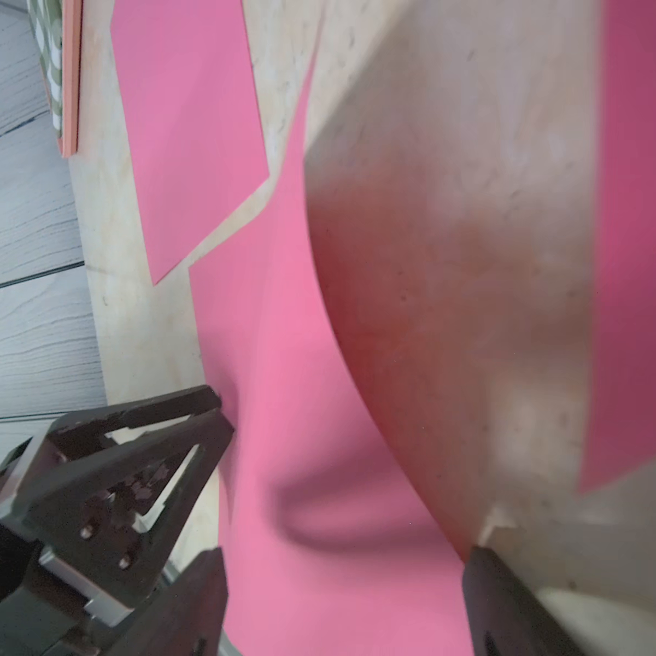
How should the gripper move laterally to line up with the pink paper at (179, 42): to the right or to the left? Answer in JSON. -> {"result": "left"}
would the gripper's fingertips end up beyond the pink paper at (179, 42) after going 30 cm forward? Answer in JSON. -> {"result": true}
